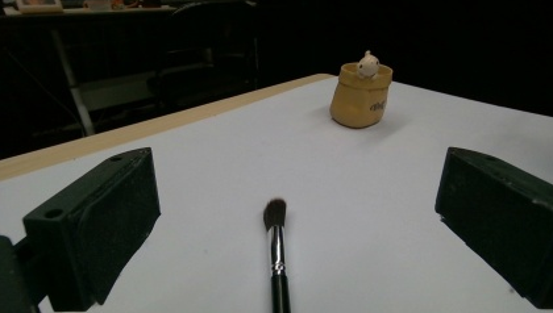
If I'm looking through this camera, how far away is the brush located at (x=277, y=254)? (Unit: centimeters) It's 21.5 cm away.
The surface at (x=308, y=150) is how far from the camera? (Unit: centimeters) I'd say 37.0 cm.
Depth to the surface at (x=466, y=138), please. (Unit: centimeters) Roughly 40.1 cm from the viewpoint.
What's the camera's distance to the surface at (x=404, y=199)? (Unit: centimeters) It's about 28.7 cm away.
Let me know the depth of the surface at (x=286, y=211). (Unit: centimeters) Looks like 27.1 cm.
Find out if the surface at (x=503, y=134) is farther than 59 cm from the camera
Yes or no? no
